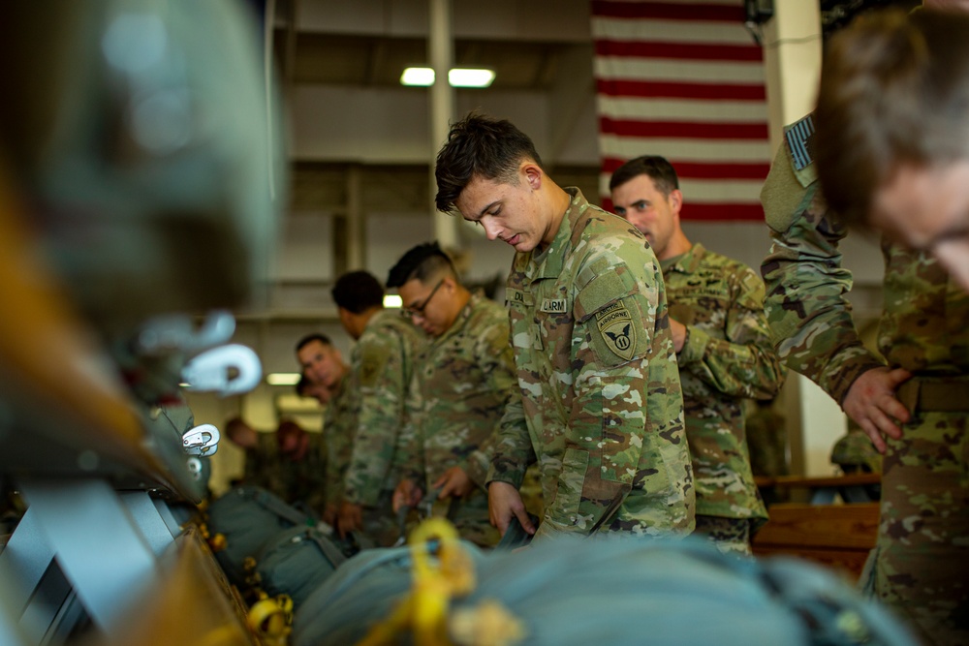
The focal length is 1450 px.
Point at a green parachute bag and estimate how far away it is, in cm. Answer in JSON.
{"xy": [248, 527], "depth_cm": 444.0}
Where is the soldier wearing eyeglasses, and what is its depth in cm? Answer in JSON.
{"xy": [451, 391], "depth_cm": 409.2}
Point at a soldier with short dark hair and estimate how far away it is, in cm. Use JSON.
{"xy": [575, 348], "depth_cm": 272.6}
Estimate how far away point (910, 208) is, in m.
1.733
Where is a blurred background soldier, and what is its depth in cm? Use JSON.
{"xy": [708, 350], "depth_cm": 324.9}
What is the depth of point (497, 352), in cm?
394.2
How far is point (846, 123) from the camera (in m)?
1.721
